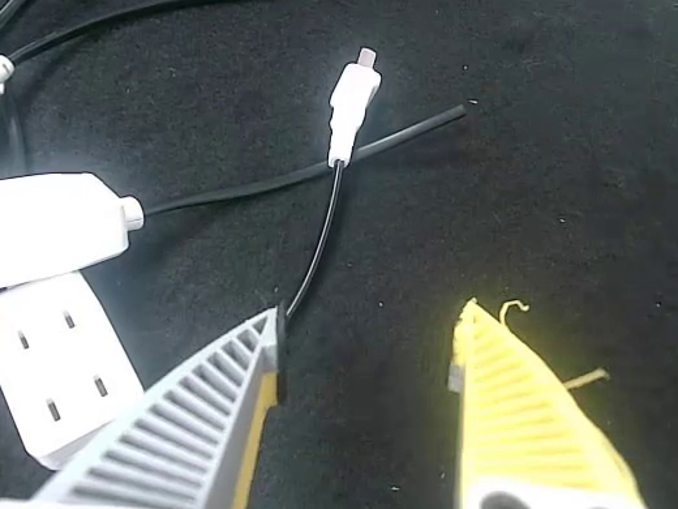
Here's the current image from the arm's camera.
What's the depth of the spot at (353, 500) in this frame, in inches? Leave out the unit.
6.7
Which is at less depth: the spot at (265, 300) or the spot at (544, 157)?
spot at (265, 300)
Is the spot at (557, 122) out past 5 inches from the camera? Return a boolean.
true
What's the spatial distance between the spot at (557, 122) and the spot at (340, 273), in inches? Leave out the unit.
5.0
Checking: how far is the spot at (540, 270) from my camera right now, in inches? Leave out the unit.
8.7
